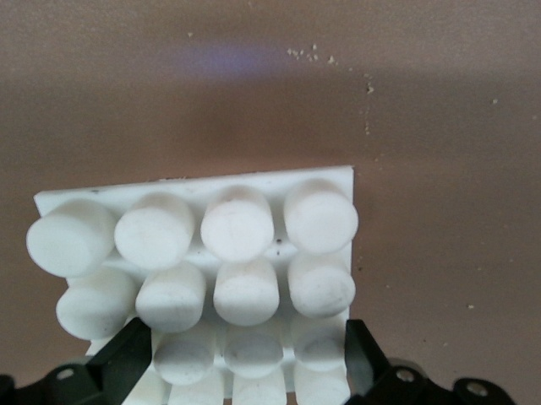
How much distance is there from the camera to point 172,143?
0.127 metres

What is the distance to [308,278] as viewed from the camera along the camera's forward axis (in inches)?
5.23

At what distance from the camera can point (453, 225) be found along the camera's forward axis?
0.493 ft

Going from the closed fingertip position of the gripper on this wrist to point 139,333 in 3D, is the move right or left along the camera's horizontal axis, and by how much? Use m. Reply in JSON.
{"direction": "left", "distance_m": 0.045}

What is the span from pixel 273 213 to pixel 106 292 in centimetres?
7.6

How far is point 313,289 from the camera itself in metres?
0.133

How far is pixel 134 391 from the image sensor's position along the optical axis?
0.154 metres

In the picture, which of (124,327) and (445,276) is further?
(445,276)

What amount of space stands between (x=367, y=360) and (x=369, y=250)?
53mm

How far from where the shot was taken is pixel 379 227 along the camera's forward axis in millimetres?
149

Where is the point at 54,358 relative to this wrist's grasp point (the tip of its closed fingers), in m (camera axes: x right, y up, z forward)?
(-0.102, -0.020, 0.004)

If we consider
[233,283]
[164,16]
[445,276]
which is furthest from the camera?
[445,276]

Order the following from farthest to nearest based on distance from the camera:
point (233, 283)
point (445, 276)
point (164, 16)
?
point (445, 276), point (233, 283), point (164, 16)

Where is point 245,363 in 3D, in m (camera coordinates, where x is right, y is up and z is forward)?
(-0.012, -0.071, 0.145)

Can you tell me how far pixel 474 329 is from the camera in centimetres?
17.7

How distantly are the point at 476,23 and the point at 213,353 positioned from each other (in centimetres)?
17.1

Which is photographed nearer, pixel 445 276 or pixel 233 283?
pixel 233 283

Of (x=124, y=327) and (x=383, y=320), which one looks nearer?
(x=124, y=327)

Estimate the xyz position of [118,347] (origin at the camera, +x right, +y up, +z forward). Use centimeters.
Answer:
(-5.7, -5.4, 12.1)

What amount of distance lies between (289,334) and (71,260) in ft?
0.326

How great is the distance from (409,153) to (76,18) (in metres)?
0.132

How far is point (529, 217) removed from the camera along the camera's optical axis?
0.151 meters

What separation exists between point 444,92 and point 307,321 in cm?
11.1

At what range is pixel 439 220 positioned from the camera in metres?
0.149

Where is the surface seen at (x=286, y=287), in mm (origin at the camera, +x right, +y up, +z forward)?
(6, -39, 152)

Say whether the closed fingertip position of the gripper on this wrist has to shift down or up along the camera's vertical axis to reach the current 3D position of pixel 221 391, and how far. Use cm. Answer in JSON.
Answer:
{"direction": "down", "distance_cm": 3.6}

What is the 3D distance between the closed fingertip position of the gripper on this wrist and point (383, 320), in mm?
69
